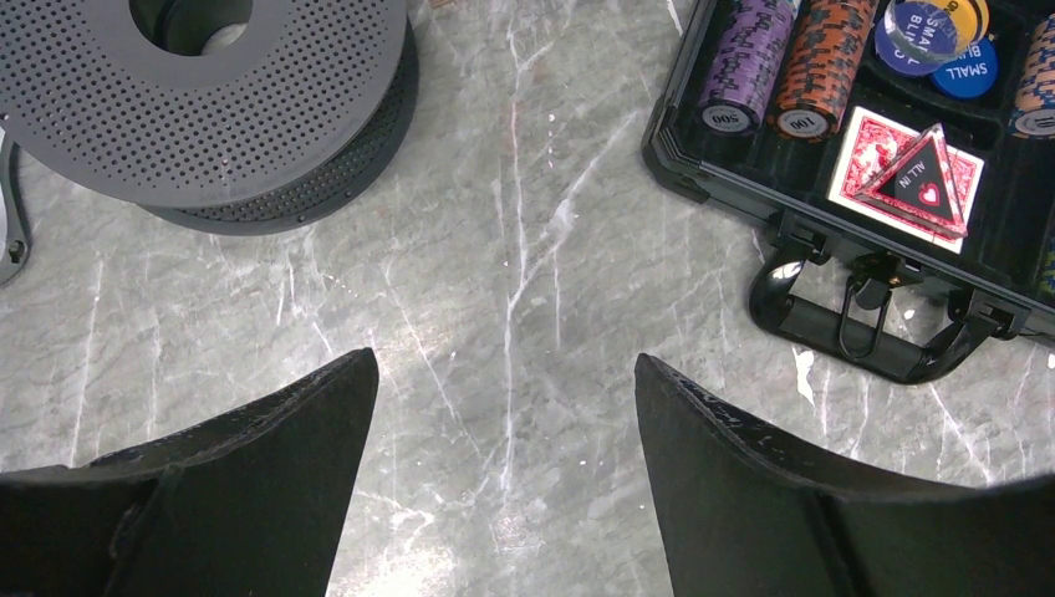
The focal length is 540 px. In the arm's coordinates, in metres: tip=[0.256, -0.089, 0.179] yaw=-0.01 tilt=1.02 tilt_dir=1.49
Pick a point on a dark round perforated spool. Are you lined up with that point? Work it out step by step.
Dark round perforated spool: at (177, 129)
Going straight down, the gripper lands at: (483, 369)
Error right in the picture ≈ -0.144 m
Error up in the picture ≈ 0.107 m
Picture right, in the arm's axes = (cos(yaw), sin(yaw)) = (cos(-0.01), sin(-0.01)) = (1.000, -0.010)
Picture up, in the arm's axes = (-sin(yaw), cos(yaw)) = (0.010, 1.000)
Move = error right × picture right + error up × picture up = -0.144 × (1.000, -0.010) + 0.107 × (0.010, 1.000) = (-0.143, 0.108) m
Target = tip + move = (0.256, -0.089) + (-0.143, 0.108) = (0.113, 0.019) m
Distance to move = √((-0.143)² + 0.108²) = 0.179 m
Lined up (within 0.02 m)? 0.179 ≥ 0.02, so no
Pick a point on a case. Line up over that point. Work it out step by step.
Case: at (763, 173)
Going straight down, the gripper lands at: (483, 369)
Error right in the picture ≈ 0.150 m
Error up in the picture ≈ 0.108 m
Picture right, in the arm's axes = (cos(yaw), sin(yaw)) = (cos(-0.01), sin(-0.01)) = (1.000, -0.010)
Picture up, in the arm's axes = (-sin(yaw), cos(yaw)) = (0.010, 1.000)
Move = error right × picture right + error up × picture up = 0.150 × (1.000, -0.010) + 0.108 × (0.010, 1.000) = (0.151, 0.106) m
Target = tip + move = (0.256, -0.089) + (0.151, 0.106) = (0.407, 0.017) m
Distance to move = √(0.151² + 0.106²) = 0.184 m
Lined up to begin with (within 0.02 m)? 0.184 ≥ 0.02, so no
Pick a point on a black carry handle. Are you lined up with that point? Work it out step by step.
Black carry handle: at (910, 363)
Going straight down, the gripper lands at: (483, 369)
Error right in the picture ≈ 0.256 m
Error up in the picture ≈ 0.006 m
Picture right, in the arm's axes = (cos(yaw), sin(yaw)) = (cos(-0.01), sin(-0.01)) = (1.000, -0.010)
Picture up, in the arm's axes = (-sin(yaw), cos(yaw)) = (0.010, 1.000)
Move = error right × picture right + error up × picture up = 0.256 × (1.000, -0.010) + 0.006 × (0.010, 1.000) = (0.256, 0.003) m
Target = tip + move = (0.256, -0.089) + (0.256, 0.003) = (0.512, -0.086) m
Distance to move = √(0.256² + 0.003²) = 0.256 m
Lined up (within 0.02 m)? 0.256 ≥ 0.02, so no
